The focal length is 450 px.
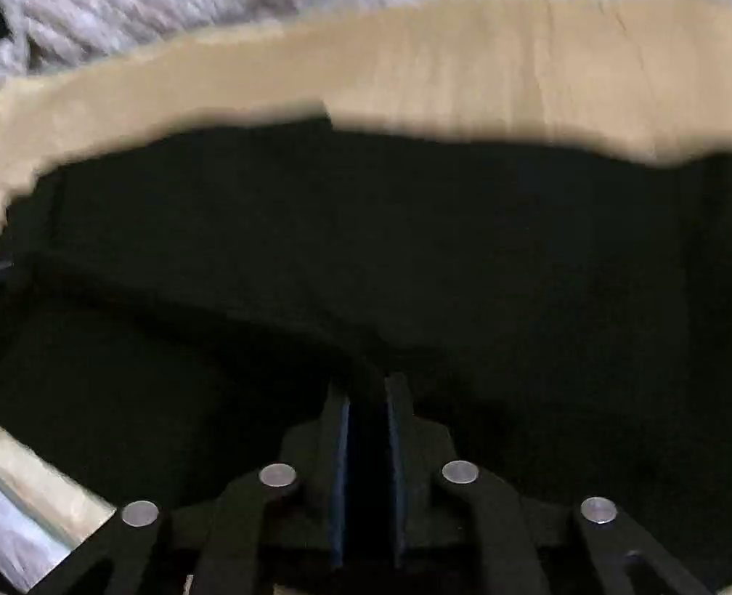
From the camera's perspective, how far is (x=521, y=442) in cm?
12.0

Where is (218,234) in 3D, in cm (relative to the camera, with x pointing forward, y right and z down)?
(18.9, -6.5, -2.7)

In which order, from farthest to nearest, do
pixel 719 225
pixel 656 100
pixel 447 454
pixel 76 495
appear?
1. pixel 656 100
2. pixel 76 495
3. pixel 719 225
4. pixel 447 454

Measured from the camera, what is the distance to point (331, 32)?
343 millimetres

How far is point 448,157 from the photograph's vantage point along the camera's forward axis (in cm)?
17.4

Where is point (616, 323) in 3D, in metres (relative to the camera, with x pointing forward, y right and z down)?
(0.126, 0.080, 0.009)

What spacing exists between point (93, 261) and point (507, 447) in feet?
0.701

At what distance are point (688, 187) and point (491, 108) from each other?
128 mm

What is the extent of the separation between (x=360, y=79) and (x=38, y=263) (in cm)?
24.6

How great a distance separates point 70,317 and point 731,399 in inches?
11.10

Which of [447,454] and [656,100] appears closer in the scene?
[447,454]

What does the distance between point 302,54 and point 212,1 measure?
0.214 m

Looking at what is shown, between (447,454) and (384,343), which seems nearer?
(447,454)

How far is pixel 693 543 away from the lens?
3.45 inches

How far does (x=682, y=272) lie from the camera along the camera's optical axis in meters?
0.125

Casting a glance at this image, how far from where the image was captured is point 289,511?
7.1 cm

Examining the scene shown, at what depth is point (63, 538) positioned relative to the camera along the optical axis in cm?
14.5

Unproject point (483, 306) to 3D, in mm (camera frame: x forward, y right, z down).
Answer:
(142, 38, 3)

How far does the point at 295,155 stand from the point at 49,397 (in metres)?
0.169

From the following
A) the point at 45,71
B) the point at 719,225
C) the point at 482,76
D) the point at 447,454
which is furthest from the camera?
the point at 45,71

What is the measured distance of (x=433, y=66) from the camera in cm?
27.2

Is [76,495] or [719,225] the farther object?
[76,495]

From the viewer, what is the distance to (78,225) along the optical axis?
235mm
